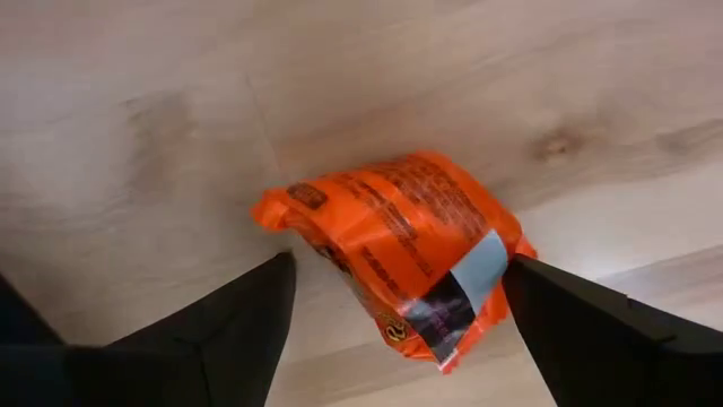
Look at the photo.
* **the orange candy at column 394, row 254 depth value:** 81 millimeters.
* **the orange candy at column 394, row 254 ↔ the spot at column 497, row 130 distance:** 44 millimeters.
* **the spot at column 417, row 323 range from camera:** 86 millimeters.
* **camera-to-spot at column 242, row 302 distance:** 79 millimeters.
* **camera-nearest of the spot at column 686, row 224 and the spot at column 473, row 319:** The spot at column 473, row 319.
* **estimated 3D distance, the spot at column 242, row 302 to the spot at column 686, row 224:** 135 millimeters.
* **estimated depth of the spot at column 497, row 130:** 96 millimeters.
